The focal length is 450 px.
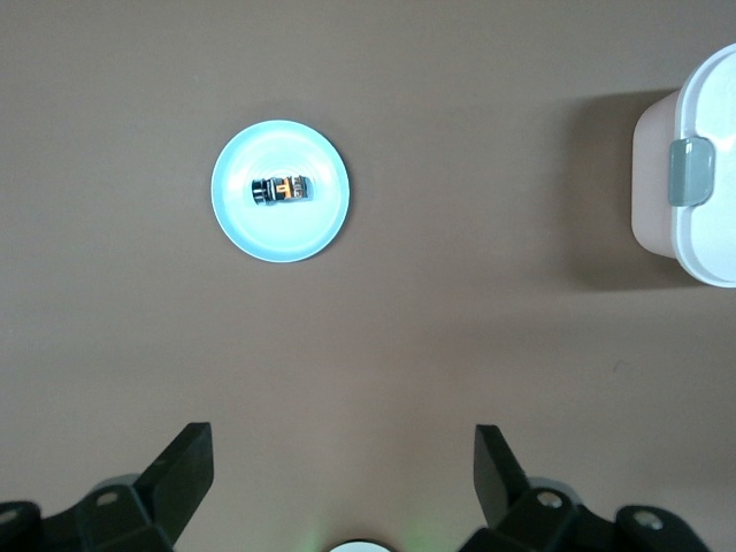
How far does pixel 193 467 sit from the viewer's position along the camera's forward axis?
135 mm

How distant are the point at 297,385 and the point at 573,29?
602mm

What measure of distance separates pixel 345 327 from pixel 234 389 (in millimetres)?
192

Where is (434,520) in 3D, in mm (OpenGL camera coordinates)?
(95, -365, -674)

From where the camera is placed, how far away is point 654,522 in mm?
94

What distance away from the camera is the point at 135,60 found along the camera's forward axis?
0.588 meters

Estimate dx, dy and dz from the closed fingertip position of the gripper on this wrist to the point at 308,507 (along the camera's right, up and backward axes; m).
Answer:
(-0.086, -0.286, -0.516)

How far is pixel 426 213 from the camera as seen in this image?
0.603 metres

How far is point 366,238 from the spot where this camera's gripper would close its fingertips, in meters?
0.463

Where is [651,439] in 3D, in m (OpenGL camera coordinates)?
(0.404, -0.230, -0.638)

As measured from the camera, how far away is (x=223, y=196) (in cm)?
60.5

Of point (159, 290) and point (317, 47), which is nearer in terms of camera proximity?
point (317, 47)

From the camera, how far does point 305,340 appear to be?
0.638m

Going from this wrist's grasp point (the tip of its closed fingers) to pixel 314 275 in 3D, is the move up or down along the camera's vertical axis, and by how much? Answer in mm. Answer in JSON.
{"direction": "up", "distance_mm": 70}

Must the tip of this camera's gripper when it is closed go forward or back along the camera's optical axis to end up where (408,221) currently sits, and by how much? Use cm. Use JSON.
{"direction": "forward", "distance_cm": 44.1}

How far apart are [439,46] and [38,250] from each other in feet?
2.053

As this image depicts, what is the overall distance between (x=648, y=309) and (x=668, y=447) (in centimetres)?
21.0

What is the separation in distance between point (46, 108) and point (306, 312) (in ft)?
1.476

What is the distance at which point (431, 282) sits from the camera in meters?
0.617

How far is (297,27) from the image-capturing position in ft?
1.879

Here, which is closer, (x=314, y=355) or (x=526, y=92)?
(x=526, y=92)

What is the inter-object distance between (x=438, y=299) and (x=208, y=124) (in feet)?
1.288

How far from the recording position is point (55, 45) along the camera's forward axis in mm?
590

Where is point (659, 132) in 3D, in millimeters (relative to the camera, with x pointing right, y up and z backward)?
(318, 164, -488)
